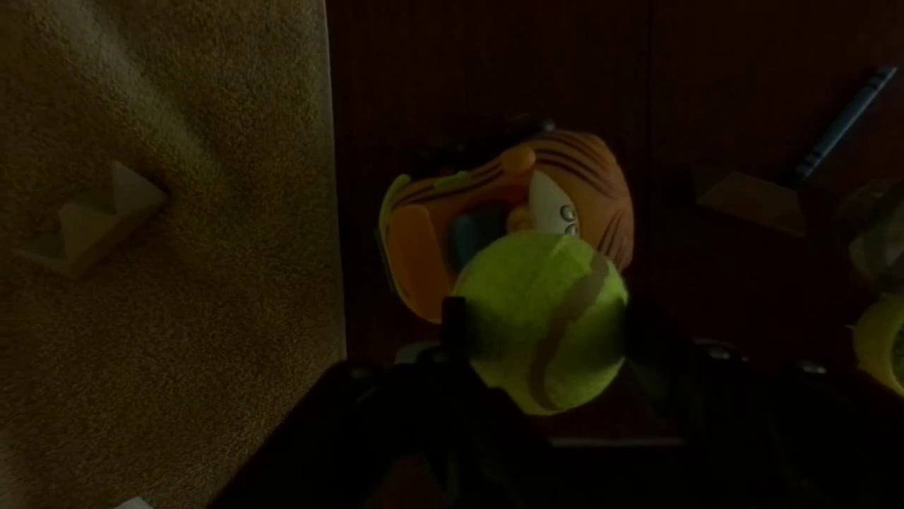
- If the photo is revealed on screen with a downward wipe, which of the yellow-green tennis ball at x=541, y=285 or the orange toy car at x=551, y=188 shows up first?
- the orange toy car
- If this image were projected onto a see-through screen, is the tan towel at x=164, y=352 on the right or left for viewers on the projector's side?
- left
